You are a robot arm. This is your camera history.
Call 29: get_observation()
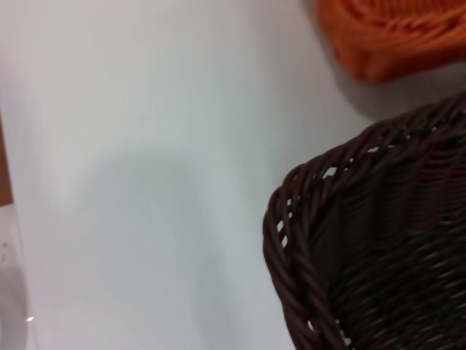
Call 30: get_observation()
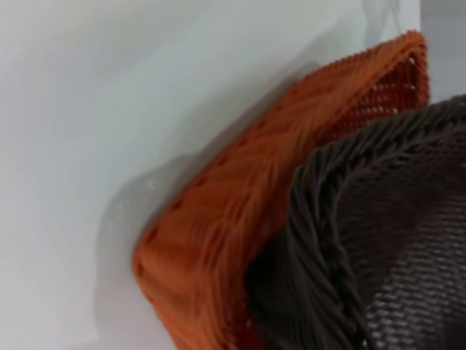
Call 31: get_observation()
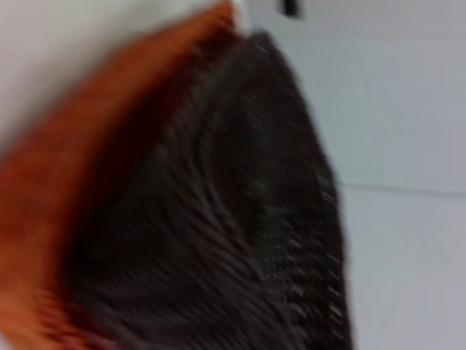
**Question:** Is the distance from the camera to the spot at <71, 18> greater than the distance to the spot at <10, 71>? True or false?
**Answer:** true

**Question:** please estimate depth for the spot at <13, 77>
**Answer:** Estimated at 25.8 cm.

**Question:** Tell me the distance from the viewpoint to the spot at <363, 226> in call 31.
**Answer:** Around 79.5 cm.

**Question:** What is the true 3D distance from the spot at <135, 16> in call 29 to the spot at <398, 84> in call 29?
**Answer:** Close to 17.1 cm.

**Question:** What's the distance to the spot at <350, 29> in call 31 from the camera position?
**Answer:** The camera is 68.4 cm from the spot at <350, 29> in call 31.

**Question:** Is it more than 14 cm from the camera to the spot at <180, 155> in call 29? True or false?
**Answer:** true

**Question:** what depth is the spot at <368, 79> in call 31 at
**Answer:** Somewhere near 70.3 cm.

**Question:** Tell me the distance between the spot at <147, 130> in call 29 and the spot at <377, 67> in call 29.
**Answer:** 13.6 cm or so.

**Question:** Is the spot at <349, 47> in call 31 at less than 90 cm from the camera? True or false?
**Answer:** true

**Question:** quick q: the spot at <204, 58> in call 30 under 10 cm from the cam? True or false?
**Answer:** false

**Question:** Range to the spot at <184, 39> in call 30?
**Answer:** 25.5 cm from the camera.

